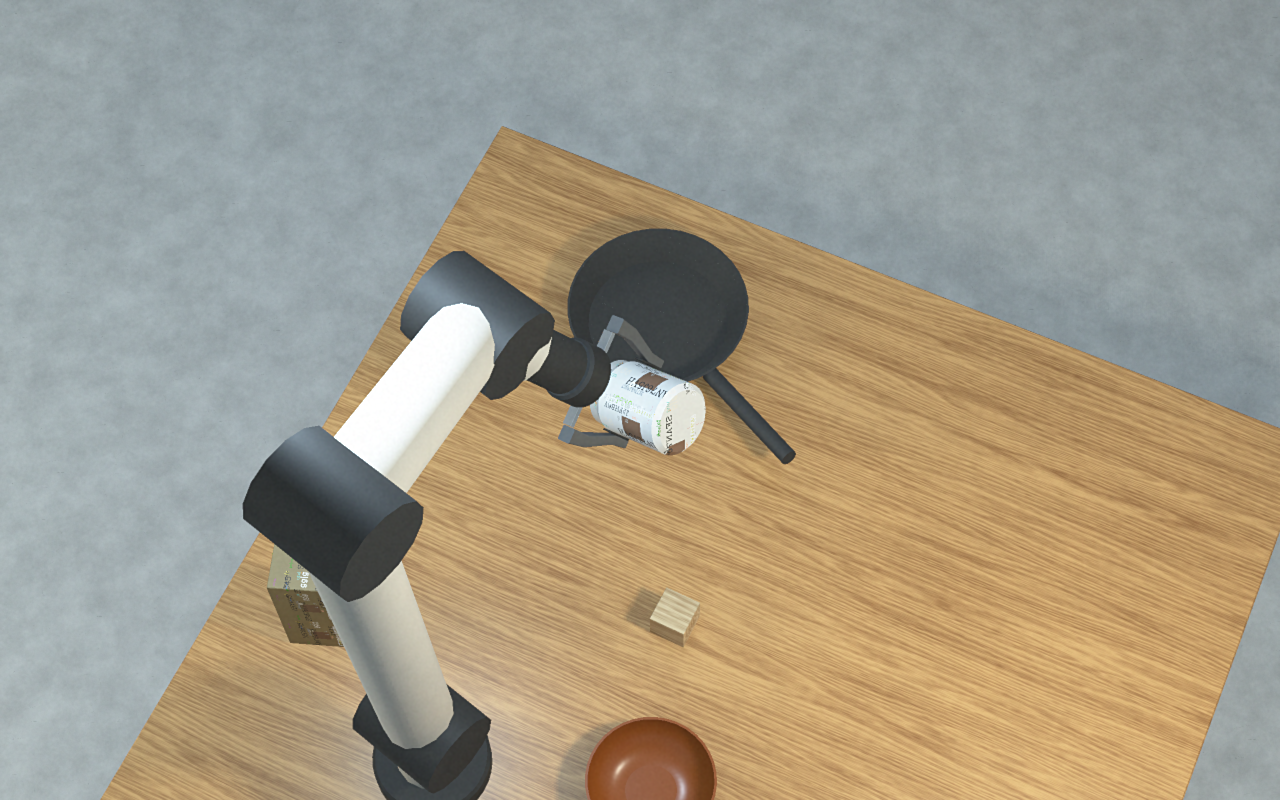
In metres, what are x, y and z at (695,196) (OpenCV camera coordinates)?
(0.098, -0.361, 3.823)

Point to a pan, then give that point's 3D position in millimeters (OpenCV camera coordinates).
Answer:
(671, 310), at (42, -120, 2885)

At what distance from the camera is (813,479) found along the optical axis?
109.20 inches

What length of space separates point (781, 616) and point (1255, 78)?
70.09 inches

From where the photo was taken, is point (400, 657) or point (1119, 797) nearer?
point (400, 657)

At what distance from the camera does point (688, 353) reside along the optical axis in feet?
9.367

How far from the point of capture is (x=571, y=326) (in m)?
2.828

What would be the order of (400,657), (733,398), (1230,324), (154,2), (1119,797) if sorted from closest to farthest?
(400,657) < (1119,797) < (733,398) < (1230,324) < (154,2)

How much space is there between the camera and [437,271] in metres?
2.187

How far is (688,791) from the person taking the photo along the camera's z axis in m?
2.579

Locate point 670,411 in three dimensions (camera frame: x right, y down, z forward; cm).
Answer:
(3.4, 1.3, 238.4)

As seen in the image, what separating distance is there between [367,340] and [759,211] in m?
0.726

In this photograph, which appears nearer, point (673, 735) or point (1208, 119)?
point (673, 735)

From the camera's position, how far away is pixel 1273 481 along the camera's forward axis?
2767 mm

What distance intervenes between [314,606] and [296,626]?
0.079 meters

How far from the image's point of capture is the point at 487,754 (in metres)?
2.573

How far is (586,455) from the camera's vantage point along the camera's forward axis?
109.93 inches

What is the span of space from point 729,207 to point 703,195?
5.2 centimetres
